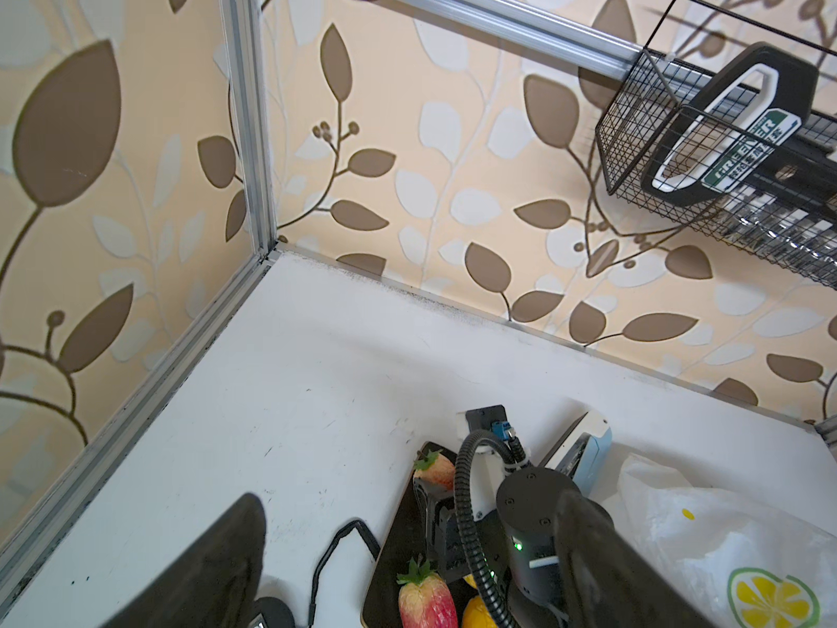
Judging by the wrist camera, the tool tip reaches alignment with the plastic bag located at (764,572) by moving down.
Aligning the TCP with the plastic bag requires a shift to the right.
